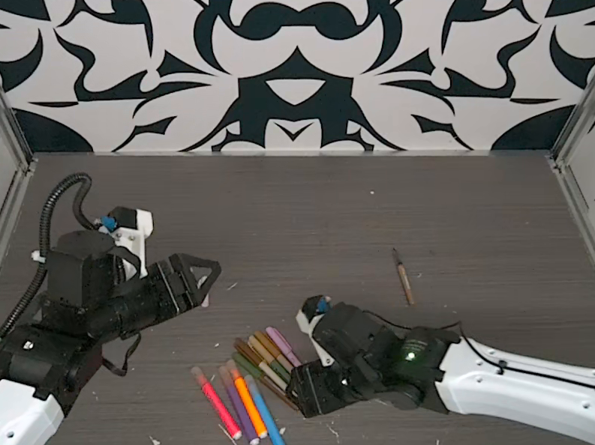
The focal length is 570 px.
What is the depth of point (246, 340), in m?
0.949
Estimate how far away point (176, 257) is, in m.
0.663
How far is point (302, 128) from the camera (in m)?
1.229
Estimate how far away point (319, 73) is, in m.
1.117
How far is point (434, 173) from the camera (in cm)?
123.0
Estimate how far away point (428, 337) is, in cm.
60.9
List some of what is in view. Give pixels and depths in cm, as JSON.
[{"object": "tan pen ochre cap", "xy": [404, 275], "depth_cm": 103.0}]
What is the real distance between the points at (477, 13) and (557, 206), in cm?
44.2
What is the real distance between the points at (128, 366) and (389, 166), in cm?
79.2
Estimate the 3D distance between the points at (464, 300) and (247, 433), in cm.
44.8
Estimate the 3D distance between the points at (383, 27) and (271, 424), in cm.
72.4
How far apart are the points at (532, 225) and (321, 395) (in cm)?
64.4
